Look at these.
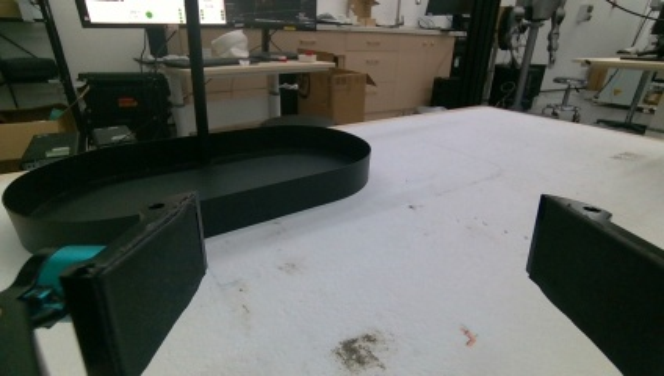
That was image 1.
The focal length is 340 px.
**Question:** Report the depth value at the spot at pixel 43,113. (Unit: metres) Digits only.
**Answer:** 2.06

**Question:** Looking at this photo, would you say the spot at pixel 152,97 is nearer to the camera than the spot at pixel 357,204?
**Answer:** no

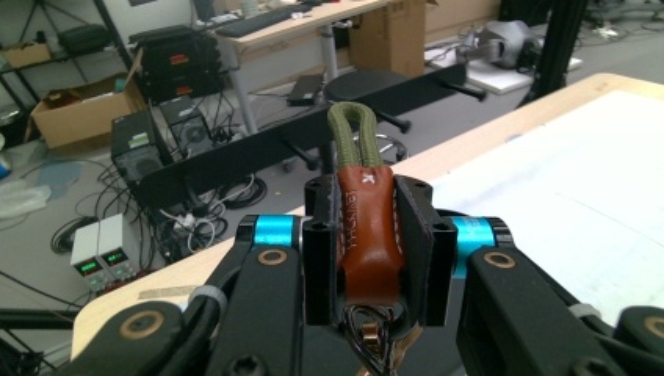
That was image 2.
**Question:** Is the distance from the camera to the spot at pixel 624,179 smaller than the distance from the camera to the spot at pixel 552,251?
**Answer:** no

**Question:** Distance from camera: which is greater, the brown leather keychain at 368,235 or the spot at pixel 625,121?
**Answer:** spot at pixel 625,121

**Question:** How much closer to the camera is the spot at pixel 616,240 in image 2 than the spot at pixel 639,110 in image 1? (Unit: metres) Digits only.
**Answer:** 2.89

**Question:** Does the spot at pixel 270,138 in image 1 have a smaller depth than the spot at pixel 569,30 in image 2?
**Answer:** yes

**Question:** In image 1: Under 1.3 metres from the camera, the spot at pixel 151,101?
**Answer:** no

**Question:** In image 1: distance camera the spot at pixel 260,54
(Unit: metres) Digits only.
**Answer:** 1.82

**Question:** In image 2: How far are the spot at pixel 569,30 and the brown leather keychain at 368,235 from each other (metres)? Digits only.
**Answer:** 1.53

